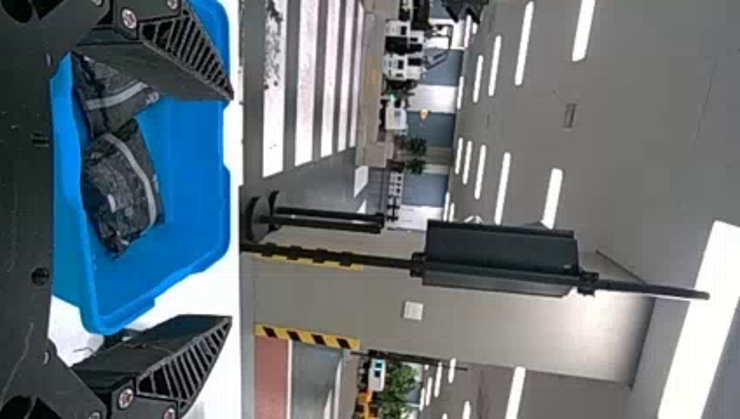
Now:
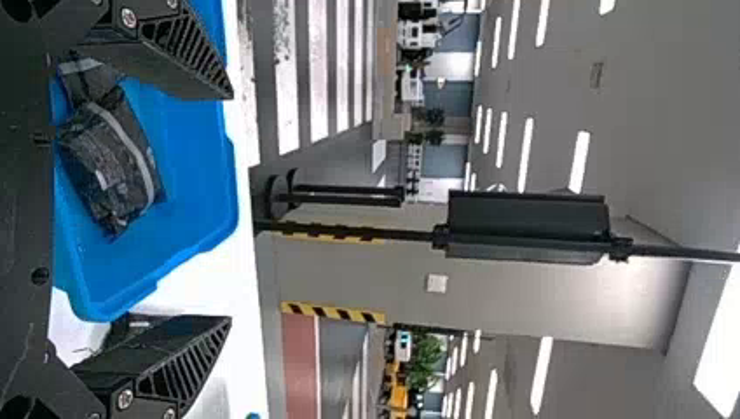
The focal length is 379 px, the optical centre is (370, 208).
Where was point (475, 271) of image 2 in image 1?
[451, 300]
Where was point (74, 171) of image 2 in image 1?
[89, 195]
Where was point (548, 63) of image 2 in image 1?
[525, 102]
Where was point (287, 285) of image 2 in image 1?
[263, 307]
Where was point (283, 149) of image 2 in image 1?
[267, 171]
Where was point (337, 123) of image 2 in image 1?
[321, 148]
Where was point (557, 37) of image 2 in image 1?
[534, 78]
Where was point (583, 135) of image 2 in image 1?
[556, 172]
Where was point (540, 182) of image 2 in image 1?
[515, 215]
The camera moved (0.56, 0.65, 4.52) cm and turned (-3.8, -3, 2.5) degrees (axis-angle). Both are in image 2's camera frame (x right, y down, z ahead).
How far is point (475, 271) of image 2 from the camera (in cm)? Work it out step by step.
Match in image 1: (451, 300)
Lens distortion: small
Corrected for the turn = (451, 300) rotated by (3.8, 3, -2.5) degrees = (474, 271)
Parallax in x = 474 - 475 = -1 px, too small to triangulate
Depth by eye ~ 254.4 cm
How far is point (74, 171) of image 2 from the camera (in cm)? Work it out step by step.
Match in image 1: (89, 195)
Lens distortion: small
Corrected for the turn = (89, 195) rotated by (3.8, 3, -2.5) degrees = (117, 182)
Parallax in x = 117 - 74 = 43 px
Pixels from centre = 117 - 370 = -253 px
Depth = (focal length * move right - pixels from centre * move ahead) / parallax = (379 * 0.56 - (-253) * 4.52) / 43 = (212.24 - (-1143.56)) / 43 = 1355.8 / 43 = 31.5 cm
